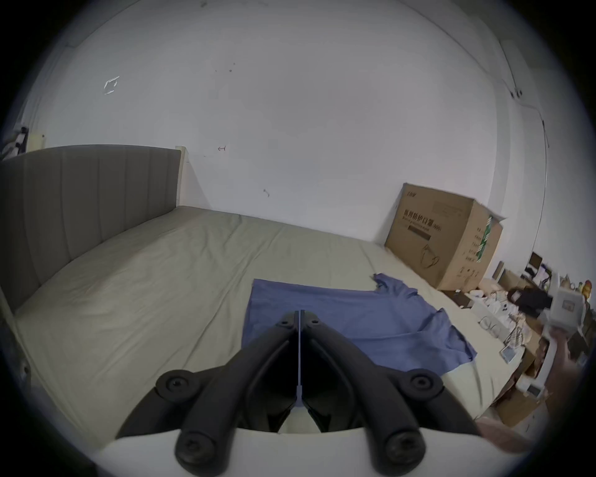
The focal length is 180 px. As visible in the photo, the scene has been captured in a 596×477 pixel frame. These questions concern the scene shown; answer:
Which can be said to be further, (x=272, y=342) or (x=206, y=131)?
(x=206, y=131)

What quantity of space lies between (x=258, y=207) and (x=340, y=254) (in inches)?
23.29

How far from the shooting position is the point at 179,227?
67.9 centimetres

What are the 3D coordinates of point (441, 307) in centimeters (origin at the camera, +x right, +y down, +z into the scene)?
(60.6, 28.7, 54.7)

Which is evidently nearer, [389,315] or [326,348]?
[326,348]

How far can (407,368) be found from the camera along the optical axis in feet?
0.902

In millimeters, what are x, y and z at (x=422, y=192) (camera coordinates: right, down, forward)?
(800, -303, 935)

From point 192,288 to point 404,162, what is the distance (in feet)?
4.639

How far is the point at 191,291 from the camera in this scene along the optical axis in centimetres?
36.6

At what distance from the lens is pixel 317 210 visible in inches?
44.56

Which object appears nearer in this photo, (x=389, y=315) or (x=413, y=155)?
(x=389, y=315)

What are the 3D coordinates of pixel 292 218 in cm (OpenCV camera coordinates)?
(-3.8, -13.5, 113.5)

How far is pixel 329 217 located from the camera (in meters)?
1.158

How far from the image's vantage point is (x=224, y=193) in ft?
3.382

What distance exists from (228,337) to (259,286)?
0.188 metres

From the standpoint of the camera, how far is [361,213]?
1169mm

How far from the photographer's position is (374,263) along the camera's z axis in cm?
83.1

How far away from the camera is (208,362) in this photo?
0.224 metres

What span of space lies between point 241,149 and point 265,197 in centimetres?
33.8

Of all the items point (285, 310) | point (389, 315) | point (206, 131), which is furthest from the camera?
point (206, 131)

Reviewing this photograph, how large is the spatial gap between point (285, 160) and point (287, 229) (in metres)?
0.422

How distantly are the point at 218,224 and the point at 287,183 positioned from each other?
485 mm

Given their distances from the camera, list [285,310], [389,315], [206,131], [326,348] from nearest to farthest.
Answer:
[326,348]
[285,310]
[389,315]
[206,131]
